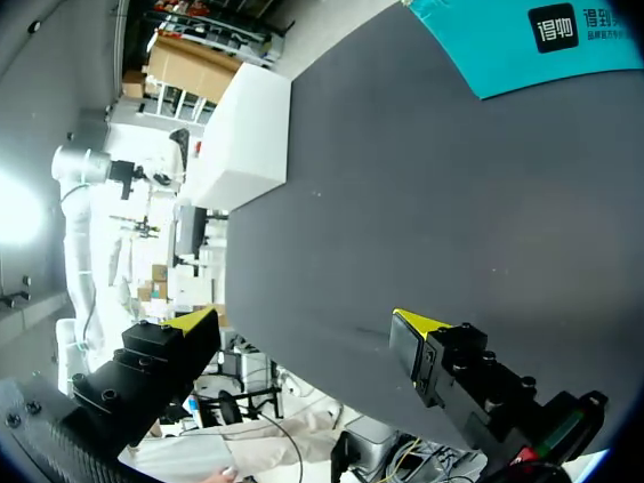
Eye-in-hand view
Which of these two is further from the camera: point (276, 146), point (377, 227)? Point (276, 146)
Which of these two is further from the camera: point (302, 268), point (134, 150)? Point (134, 150)
Which of these two is further from the camera: point (456, 333), point (367, 265)? Point (367, 265)
Estimate the distance from the camera to point (260, 364). 1.769 m
Compute the norm of the vector from point (377, 227) to point (134, 150). 5.060 m
What distance is there between point (456, 333) and point (367, 265)? 0.255 m
How far does point (276, 146) sit from point (260, 364)? 1.814 m
